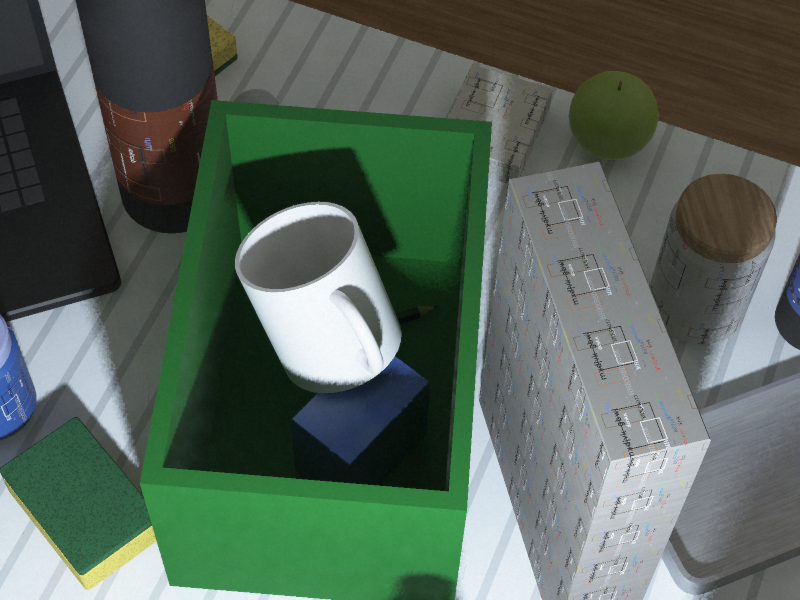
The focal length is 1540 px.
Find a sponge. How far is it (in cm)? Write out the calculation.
Position in the image: (80, 502)
Edges: (36, 443), (128, 561)
Size in pixels = sqrt((128 - 36)**2 + (561 - 443)**2) = 150 px
Real size ~ 10.8 cm
Depth = focal length * real size / size in pixels = 1540 * 10.8 / 150 = 110.9 cm
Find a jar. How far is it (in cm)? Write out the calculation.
Position in the image: (713, 257)
Edges: (663, 239), (759, 277)
Size in pixels = sqrt((759 - 663)**2 + (277 - 239)**2) = 103 px
Real size ~ 7.4 cm
Depth = focal length * real size / size in pixels = 1540 * 7.4 / 103 = 110.6 cm
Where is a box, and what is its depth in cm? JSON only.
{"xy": [585, 392], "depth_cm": 84.9}
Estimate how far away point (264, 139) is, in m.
1.111
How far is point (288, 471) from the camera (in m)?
1.129
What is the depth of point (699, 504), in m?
1.122
